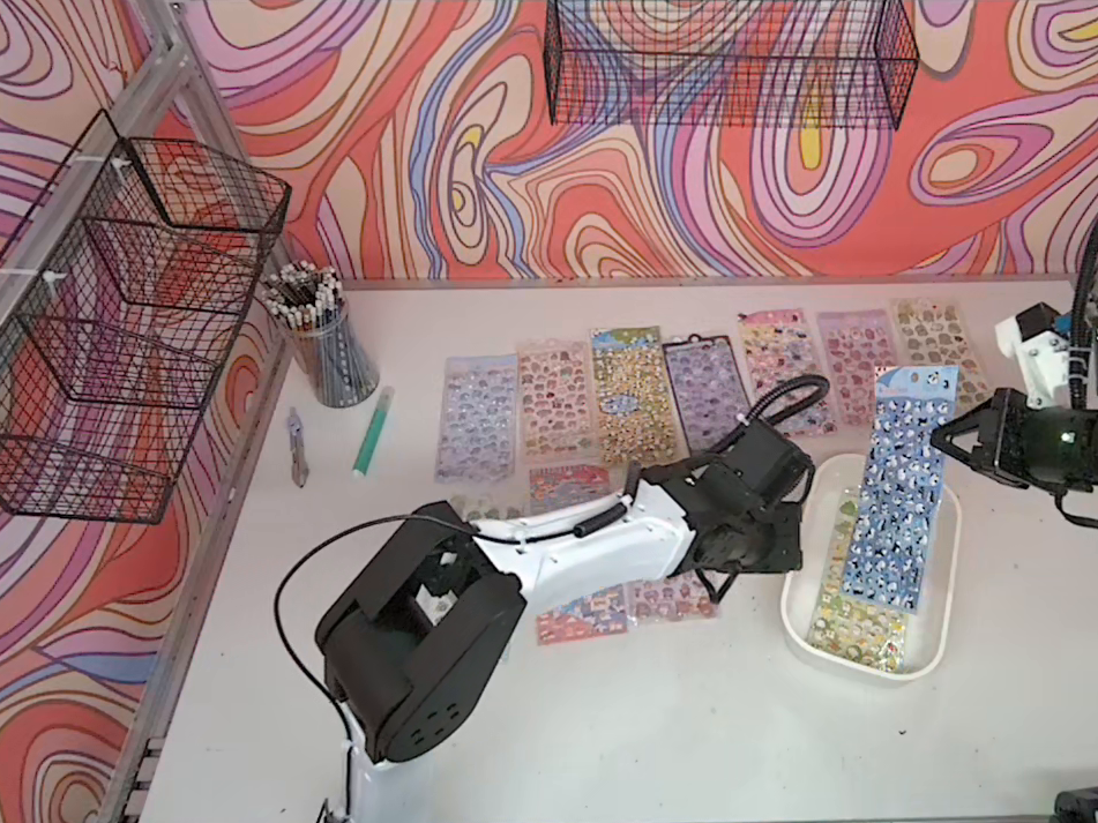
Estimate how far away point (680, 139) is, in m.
1.09
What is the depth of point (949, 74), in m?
1.03
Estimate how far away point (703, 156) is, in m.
1.12
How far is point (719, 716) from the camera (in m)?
0.85
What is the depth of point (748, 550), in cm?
75.9
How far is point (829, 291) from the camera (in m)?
1.20
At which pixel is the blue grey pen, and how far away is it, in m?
(294, 426), 1.054 m
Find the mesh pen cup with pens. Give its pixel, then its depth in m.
(308, 302), 0.961 m
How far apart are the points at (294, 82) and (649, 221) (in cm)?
47.8
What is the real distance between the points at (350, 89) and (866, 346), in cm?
73.5
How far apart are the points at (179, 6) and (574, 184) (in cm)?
48.4
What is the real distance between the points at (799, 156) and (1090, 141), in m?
0.37
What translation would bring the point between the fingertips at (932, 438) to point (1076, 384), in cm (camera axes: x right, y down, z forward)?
8.5, -4.9, -8.6
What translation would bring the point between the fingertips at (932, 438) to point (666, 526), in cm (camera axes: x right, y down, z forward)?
-23.5, 5.3, -13.4
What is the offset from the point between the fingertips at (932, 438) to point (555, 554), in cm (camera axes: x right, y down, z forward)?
-30.5, 5.5, -21.2
